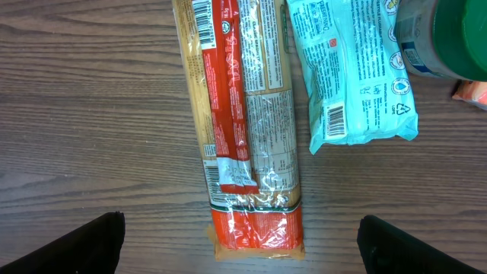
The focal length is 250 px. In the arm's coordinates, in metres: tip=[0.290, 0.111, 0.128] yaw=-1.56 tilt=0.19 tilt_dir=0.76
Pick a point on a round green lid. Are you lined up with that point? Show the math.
Round green lid: pixel (460, 15)
Spot straight below the gripper: (258, 143)
Offset right in the picture ≈ 0.092 m
Offset up in the picture ≈ 0.082 m
Picture right, in the arm's axes = (cos(yaw), sin(yaw)) = (cos(-1.56), sin(-1.56)) = (0.011, -1.000)
Picture up, in the arm's axes = (-sin(yaw), cos(yaw)) = (1.000, 0.011)
Move = offset right × picture right + offset up × picture up = 0.092 × (0.011, -1.000) + 0.082 × (1.000, 0.011) = (0.083, -0.091) m
New position = tip + move = (0.290, 0.111) + (0.083, -0.091) = (0.373, 0.020) m
Distance to move = √(0.083² + (-0.091)²) = 0.123 m
Lined up (within 0.02 m)? 0.123 ≥ 0.02, so no
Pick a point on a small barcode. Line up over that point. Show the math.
Small barcode: pixel (337, 130)
Spot straight below the gripper: (258, 143)
Offset right in the picture ≈ 0.061 m
Offset up in the picture ≈ 0.010 m
Picture right, in the arm's axes = (cos(yaw), sin(yaw)) = (cos(-1.56), sin(-1.56)) = (0.011, -1.000)
Picture up, in the arm's axes = (-sin(yaw), cos(yaw)) = (1.000, 0.011)
Move = offset right × picture right + offset up × picture up = 0.061 × (0.011, -1.000) + 0.010 × (1.000, 0.011) = (0.011, -0.061) m
New position = tip + move = (0.290, 0.111) + (0.011, -0.061) = (0.301, 0.050) m
Distance to move = √(0.011² + (-0.061)²) = 0.062 m
Lined up to begin with (within 0.02 m)? 0.062 ≥ 0.02, so no
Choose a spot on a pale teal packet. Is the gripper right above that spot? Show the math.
Pale teal packet: pixel (362, 109)
Spot straight below the gripper: (258, 143)
Offset right in the picture ≈ 0.075 m
Offset up in the picture ≈ 0.028 m
Picture right, in the arm's axes = (cos(yaw), sin(yaw)) = (cos(-1.56), sin(-1.56)) = (0.011, -1.000)
Picture up, in the arm's axes = (-sin(yaw), cos(yaw)) = (1.000, 0.011)
Move = offset right × picture right + offset up × picture up = 0.075 × (0.011, -1.000) + 0.028 × (1.000, 0.011) = (0.029, -0.075) m
New position = tip + move = (0.290, 0.111) + (0.029, -0.075) = (0.319, 0.036) m
Distance to move = √(0.029² + (-0.075)²) = 0.080 m
Lined up (within 0.02 m)? 0.080 ≥ 0.02, so no
